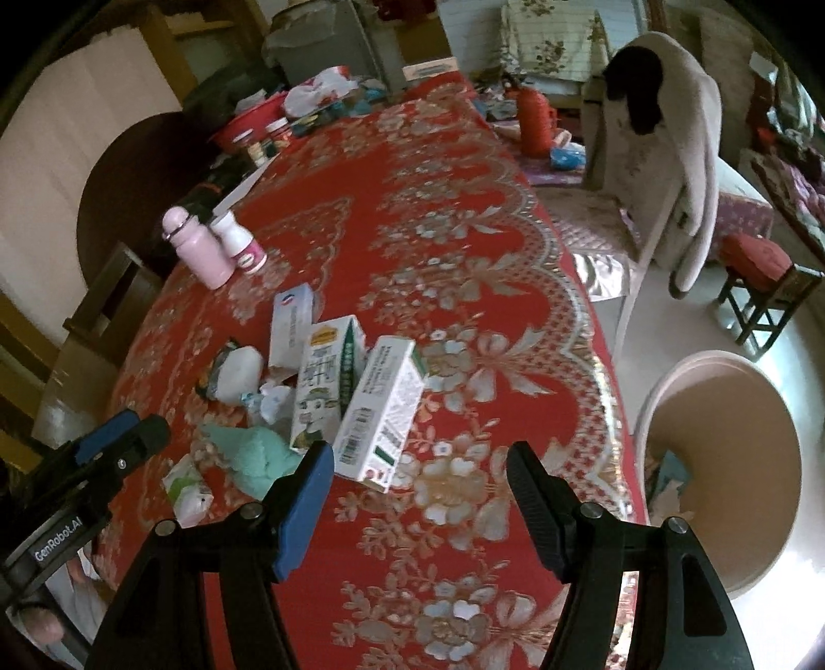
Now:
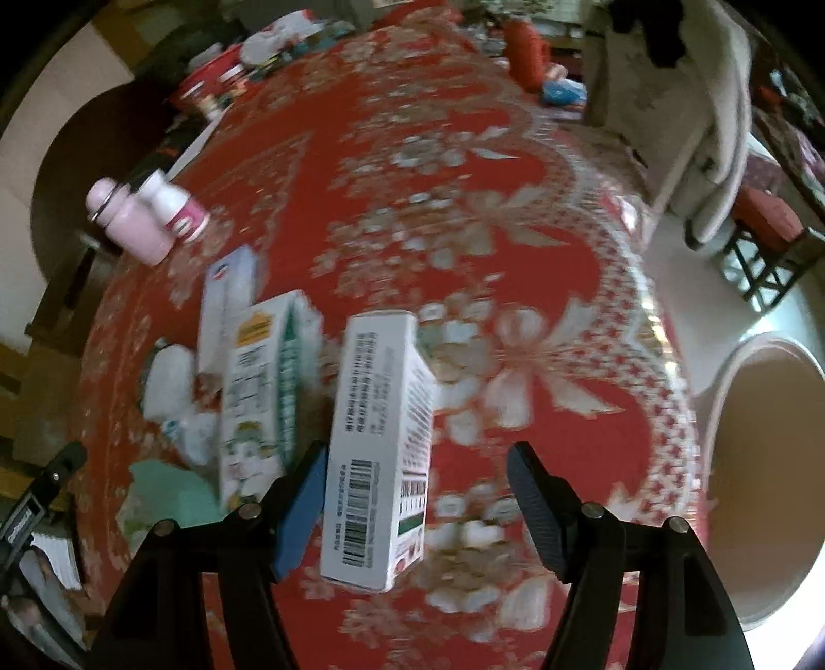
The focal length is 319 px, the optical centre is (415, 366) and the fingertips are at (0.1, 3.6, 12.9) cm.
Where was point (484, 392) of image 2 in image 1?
[467, 381]
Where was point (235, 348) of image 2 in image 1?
[311, 346]
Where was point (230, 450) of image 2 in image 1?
[302, 406]
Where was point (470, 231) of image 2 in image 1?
[466, 285]
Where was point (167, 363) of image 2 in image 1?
[240, 358]
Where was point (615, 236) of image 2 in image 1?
[565, 287]
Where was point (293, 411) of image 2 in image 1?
[348, 383]
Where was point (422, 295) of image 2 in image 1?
[432, 325]
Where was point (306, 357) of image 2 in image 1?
[357, 354]
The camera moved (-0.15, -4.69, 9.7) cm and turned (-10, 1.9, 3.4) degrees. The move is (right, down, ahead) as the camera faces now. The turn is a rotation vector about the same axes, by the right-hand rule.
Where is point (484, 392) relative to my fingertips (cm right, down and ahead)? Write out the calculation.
In image 1: (467, 381)
Lens distortion: small
Without the rotation = (467, 381) rotated by (10, -1.9, -3.4) degrees = (456, 322)
Shift in y = 322 - 392 = -70 px
Pixels from centre = 322 - 366 = -44 px
Depth = (focal length × move down - pixels from centre × move ahead) / shift = (319 × (-4.69) - (-44) × 9.7) / (-70) = (-1496.11 - (-426.8)) / (-70) = -1069.31 / (-70) = 15.3 cm
Right of the camera = (x - centre x) × depth / focal length = (484 - 415) × 15.3 / 319 = 3.3 cm
Down from the camera = (y - centre y) × depth / focal length = (392 - 366) × 15.3 / 319 = 1.2 cm
From the fingertips = (right, down, depth) - fingertips = (3.3, 1.2, 15.3) - (0.1, 3.6, 12.9) = (3.2, -2.4, 2.4) cm
If I closed now, would that point be between the fingertips? no
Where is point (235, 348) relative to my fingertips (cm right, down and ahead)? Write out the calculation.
In image 1: (311, 346)
Lens distortion: too large to triangulate
Depth by eye ≈ 15.8 cm
Right of the camera ≈ -10.0 cm
Down from the camera ≈ -1.0 cm
From the fingertips = (right, down, depth) - fingertips = (-10.0, -1.0, 15.8) - (0.1, 3.6, 12.9) = (-10.1, -4.6, 2.9) cm
If I closed now, would that point be between the fingertips? no
